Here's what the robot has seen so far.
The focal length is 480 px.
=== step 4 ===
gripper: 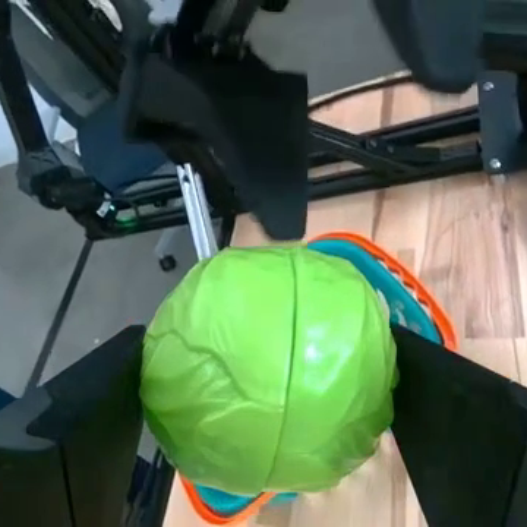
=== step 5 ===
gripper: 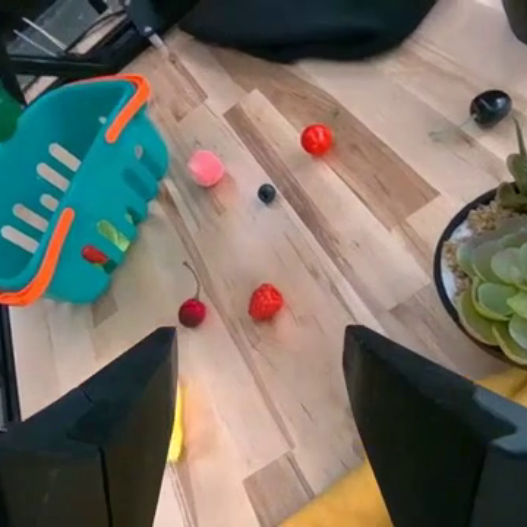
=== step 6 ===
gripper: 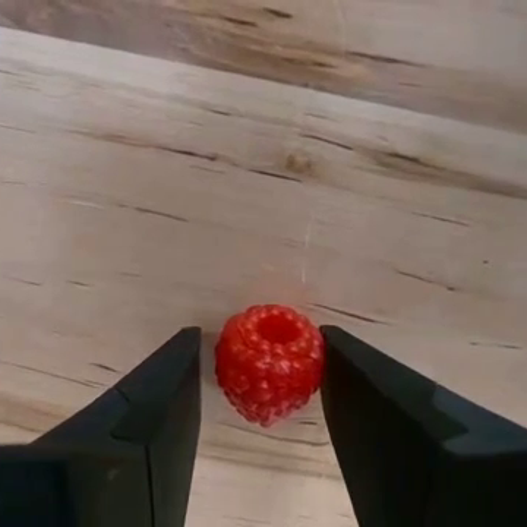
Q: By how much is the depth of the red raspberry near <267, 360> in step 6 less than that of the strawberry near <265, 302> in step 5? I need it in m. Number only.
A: 0.250
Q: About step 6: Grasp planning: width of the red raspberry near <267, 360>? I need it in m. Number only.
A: 0.024
